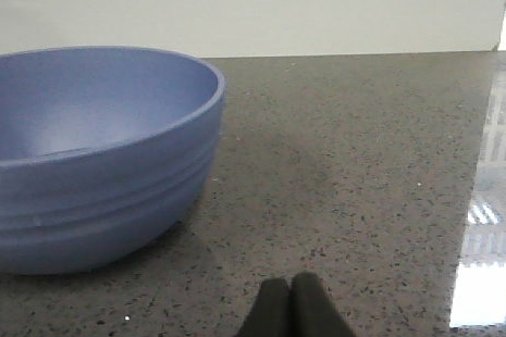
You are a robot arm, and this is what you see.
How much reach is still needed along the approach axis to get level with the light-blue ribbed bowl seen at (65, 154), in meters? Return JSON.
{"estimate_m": 0.066}
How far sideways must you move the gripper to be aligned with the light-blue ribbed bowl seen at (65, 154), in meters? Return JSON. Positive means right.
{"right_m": -0.073}
